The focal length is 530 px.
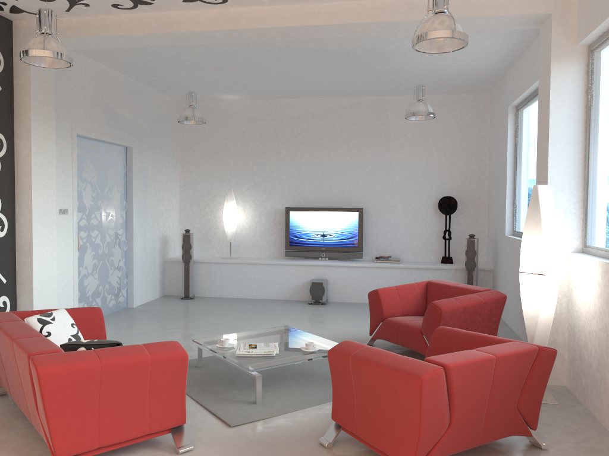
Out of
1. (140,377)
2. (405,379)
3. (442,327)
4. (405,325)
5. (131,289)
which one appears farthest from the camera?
(131,289)

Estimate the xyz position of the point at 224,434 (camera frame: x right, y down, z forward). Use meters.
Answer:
(-0.55, 1.43, 3.66)

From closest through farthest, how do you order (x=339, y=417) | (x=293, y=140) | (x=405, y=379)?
1. (x=405, y=379)
2. (x=339, y=417)
3. (x=293, y=140)

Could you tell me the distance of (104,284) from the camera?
7.50 meters

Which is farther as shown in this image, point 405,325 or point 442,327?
point 405,325

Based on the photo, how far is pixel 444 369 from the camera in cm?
287

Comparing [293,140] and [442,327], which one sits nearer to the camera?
[442,327]

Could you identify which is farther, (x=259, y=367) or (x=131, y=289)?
(x=131, y=289)

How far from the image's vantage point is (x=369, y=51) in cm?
651

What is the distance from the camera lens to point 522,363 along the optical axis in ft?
10.4

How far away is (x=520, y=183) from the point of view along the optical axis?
23.3ft

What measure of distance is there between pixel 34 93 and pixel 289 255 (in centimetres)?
489

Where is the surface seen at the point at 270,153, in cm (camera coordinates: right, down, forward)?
(-62, -134, 949)

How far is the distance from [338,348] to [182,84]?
614 cm

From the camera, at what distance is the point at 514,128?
735 centimetres

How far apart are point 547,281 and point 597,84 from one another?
1.72m

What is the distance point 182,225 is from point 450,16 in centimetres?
721

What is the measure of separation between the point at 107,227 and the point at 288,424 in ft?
15.8

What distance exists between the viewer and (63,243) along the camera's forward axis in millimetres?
6423

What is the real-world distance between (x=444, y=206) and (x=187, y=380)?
5.56m

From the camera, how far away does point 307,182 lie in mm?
9395

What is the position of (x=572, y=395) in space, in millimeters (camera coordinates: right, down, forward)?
(2272, 1425, 4473)

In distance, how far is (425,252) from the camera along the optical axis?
909cm
